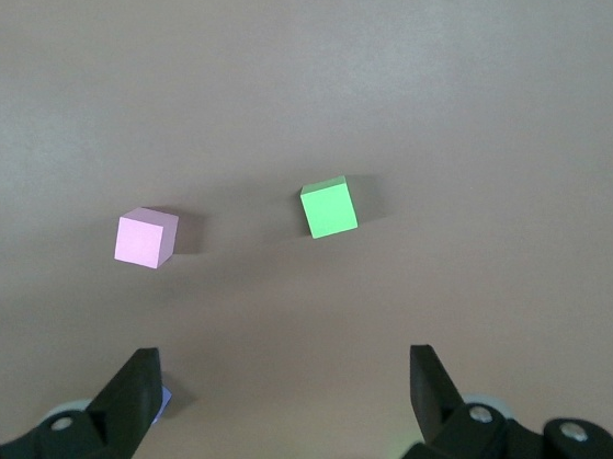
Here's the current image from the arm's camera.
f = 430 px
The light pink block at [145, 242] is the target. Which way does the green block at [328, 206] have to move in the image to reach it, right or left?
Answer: left
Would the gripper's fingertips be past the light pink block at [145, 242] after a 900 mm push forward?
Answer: yes
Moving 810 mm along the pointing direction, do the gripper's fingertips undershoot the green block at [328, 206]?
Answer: no
